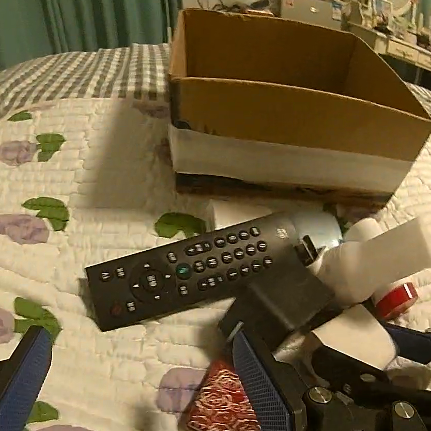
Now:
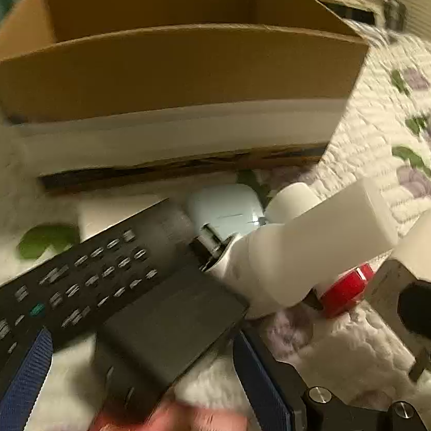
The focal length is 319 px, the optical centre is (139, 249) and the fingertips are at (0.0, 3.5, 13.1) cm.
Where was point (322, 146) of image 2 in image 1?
[388, 195]
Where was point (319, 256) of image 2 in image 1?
[388, 268]
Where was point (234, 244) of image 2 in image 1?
[326, 252]
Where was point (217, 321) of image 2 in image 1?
[315, 299]
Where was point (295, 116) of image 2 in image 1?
[375, 168]
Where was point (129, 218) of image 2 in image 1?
[256, 219]
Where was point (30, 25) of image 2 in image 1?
[181, 49]
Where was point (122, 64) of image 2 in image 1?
[273, 107]
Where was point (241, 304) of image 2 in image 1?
[328, 294]
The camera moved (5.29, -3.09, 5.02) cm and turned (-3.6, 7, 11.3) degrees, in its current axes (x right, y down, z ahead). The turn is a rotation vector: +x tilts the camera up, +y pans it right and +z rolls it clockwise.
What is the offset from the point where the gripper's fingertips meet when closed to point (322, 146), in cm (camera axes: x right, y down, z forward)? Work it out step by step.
Same point in image 1: (388, 195)
Lens distortion: too large to triangulate
Depth by eye ≈ 18.7 cm
Right of the camera ≈ 12.7 cm
Down from the camera ≈ -7.2 cm
Offset = (right, down, depth) - fingertips = (12.7, -7.2, 18.7) - (0.0, 3.5, 13.1) = (12.7, -10.7, 5.6) cm
Would the fingertips close on that exact spot? no
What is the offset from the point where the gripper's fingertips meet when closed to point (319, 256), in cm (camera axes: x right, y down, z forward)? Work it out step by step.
Same point in image 1: (388, 268)
Lens distortion: too large to triangulate
Depth by eye ≈ 11.9 cm
Right of the camera ≈ 7.6 cm
Down from the camera ≈ 0.3 cm
Offset = (right, down, depth) - fingertips = (7.6, 0.3, 11.9) - (0.0, 3.5, 13.1) = (7.6, -3.2, -1.2) cm
Would the fingertips close on that exact spot? no
